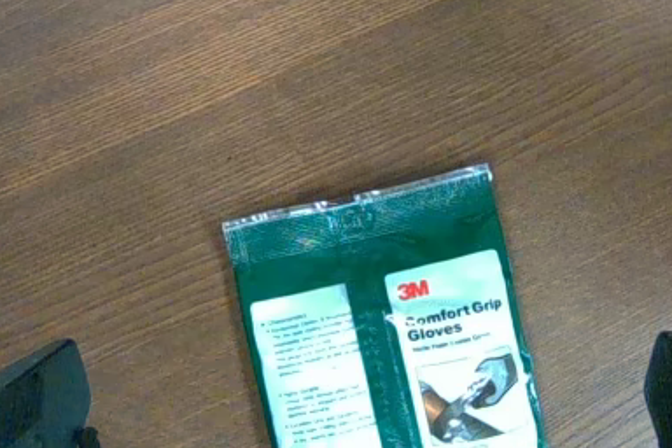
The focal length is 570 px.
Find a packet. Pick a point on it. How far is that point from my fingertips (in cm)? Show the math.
Where the fingertips would meet: at (365, 368), depth ~ 9.5 cm
Packet: at (391, 356), depth ~ 28.4 cm
Ahead = object depth - fingertip depth = 28.4 - 9.5 = 18.9 cm
Right of the fingertips ~ 1.1 cm
Down from the fingertips ~ 6.0 cm
Distance = sqrt(ahead**2 + right**2 + down**2) = sqrt(18.9**2 + 1.1**2 + 6.0**2) = 19.9 cm
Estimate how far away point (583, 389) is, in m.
0.30
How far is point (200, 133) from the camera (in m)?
0.32
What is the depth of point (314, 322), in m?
0.29
